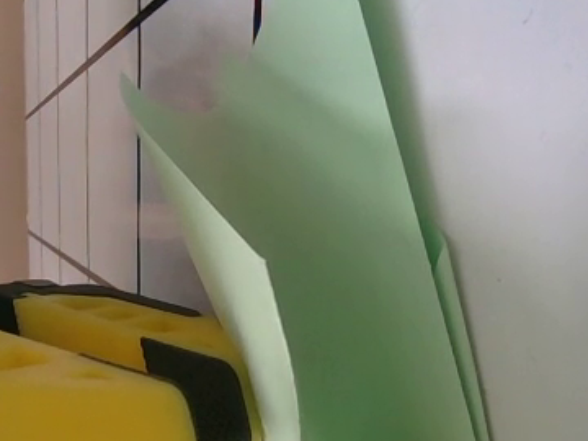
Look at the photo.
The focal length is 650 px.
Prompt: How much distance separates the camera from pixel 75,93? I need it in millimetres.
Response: 349 millimetres

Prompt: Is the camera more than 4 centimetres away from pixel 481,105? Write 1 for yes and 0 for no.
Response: 1

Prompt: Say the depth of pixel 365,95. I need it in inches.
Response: 3.9 inches

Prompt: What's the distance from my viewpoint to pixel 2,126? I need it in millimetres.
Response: 616 millimetres

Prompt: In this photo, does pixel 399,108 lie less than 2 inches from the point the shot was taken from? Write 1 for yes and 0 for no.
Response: 0

